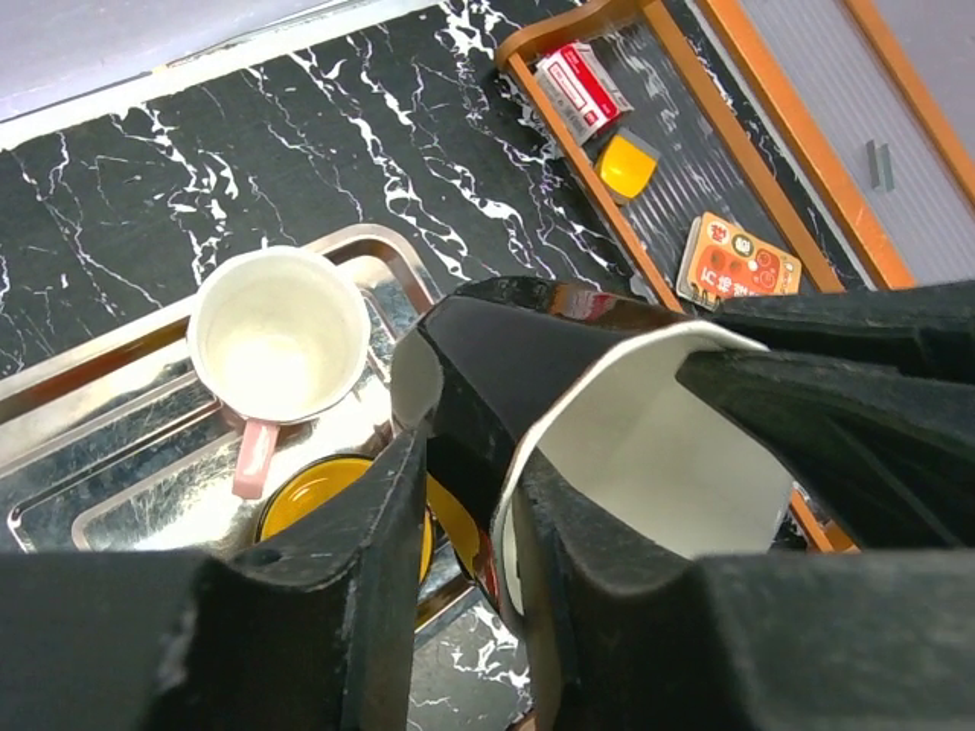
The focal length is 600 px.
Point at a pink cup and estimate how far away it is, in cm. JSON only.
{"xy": [279, 320], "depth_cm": 30.2}
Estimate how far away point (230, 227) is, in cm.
39.4
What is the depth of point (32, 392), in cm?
33.1
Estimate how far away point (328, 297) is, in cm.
29.8
